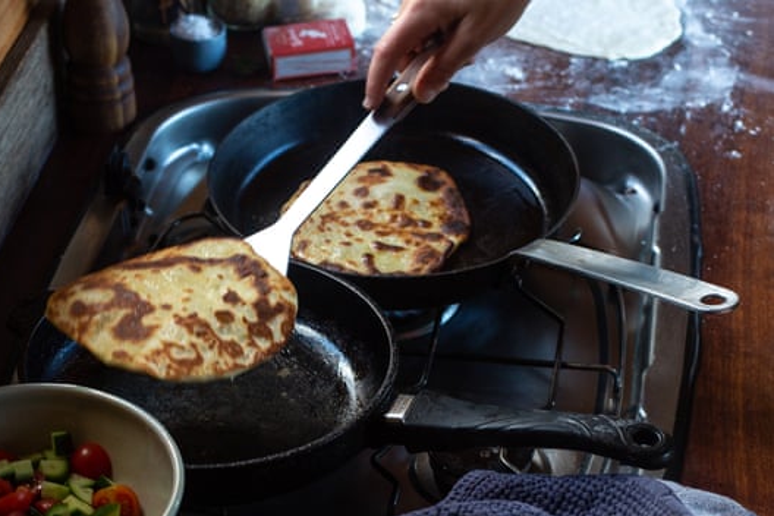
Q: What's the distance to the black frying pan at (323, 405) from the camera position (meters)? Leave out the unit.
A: 1.13
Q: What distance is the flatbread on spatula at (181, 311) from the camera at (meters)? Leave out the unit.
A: 1.10
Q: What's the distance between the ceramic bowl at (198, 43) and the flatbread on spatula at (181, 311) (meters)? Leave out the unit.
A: 0.43
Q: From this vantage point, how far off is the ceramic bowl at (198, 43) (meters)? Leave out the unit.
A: 1.46
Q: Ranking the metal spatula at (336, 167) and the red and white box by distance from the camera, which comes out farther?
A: red and white box
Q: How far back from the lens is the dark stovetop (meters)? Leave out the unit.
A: 1.23
